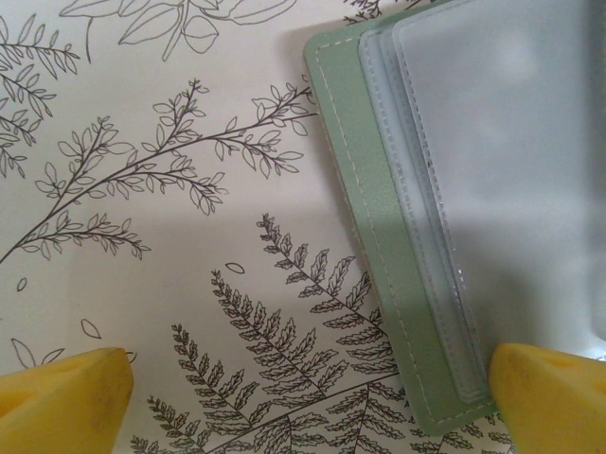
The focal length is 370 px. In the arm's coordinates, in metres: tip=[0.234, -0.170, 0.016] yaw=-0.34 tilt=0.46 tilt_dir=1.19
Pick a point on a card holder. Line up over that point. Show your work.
Card holder: at (373, 237)
Going straight down, the gripper lands at: (312, 356)
Offset right in the picture ≈ 0.015 m
Offset up in the picture ≈ 0.032 m
Picture right, in the arm's axes = (cos(yaw), sin(yaw)) = (cos(-0.34), sin(-0.34)) = (0.943, -0.333)
Picture up, in the arm's axes = (-sin(yaw), cos(yaw)) = (0.333, 0.943)
Move = offset right · picture right + offset up · picture up = 0.015 · (0.943, -0.333) + 0.032 · (0.333, 0.943) = (0.025, 0.025) m
New position = tip + move = (0.234, -0.170) + (0.025, 0.025) = (0.259, -0.145) m
Distance to move = √(0.025² + 0.025²) = 0.035 m
Already lined up (within 0.02 m)? 0.035 ≥ 0.02, so no
